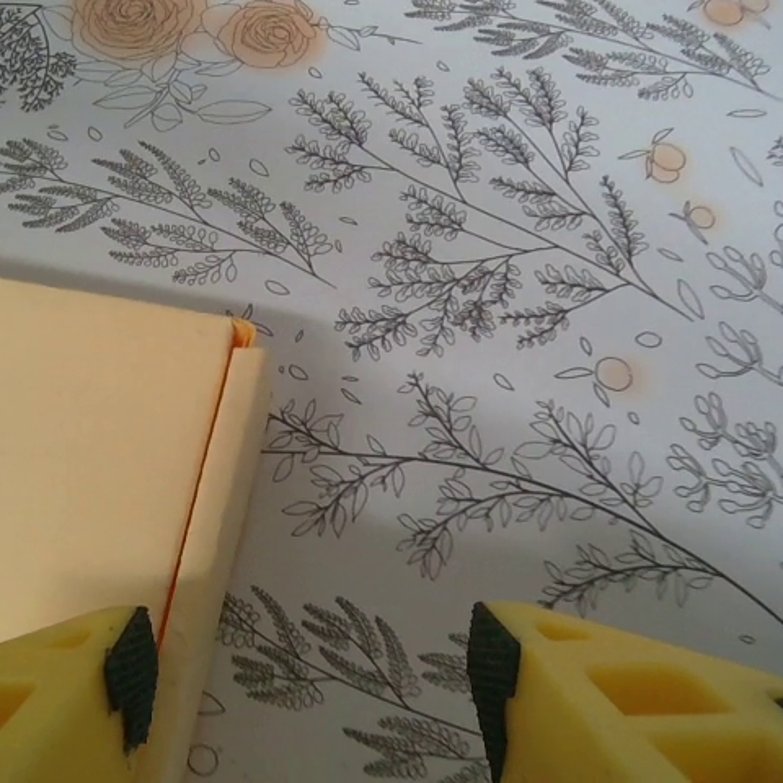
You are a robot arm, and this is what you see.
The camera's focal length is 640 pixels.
Ignoring sideways offset, the box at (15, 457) is ahead of the fingertips along the gripper's pointing direction by 32 mm.
The gripper is lined up with the box once it moves 54 mm left and 11 mm up.
